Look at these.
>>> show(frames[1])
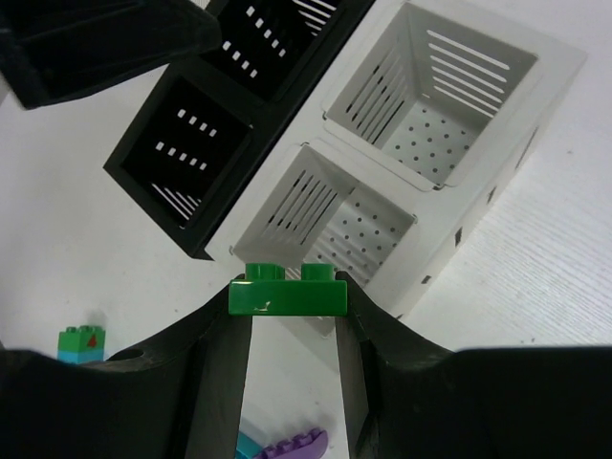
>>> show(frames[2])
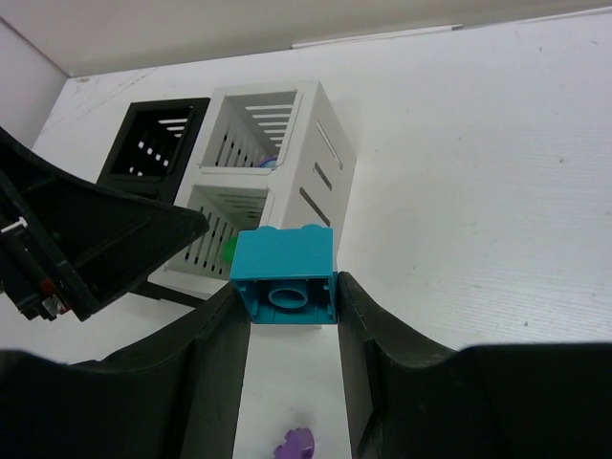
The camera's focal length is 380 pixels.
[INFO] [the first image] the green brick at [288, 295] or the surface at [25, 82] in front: green brick at [288, 295]
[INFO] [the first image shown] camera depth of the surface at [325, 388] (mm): 318
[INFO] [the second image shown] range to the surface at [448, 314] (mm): 332
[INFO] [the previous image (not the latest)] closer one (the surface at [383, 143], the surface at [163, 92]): surface at [163, 92]
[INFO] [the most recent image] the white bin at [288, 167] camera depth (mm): 290
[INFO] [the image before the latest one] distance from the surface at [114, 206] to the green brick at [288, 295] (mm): 404
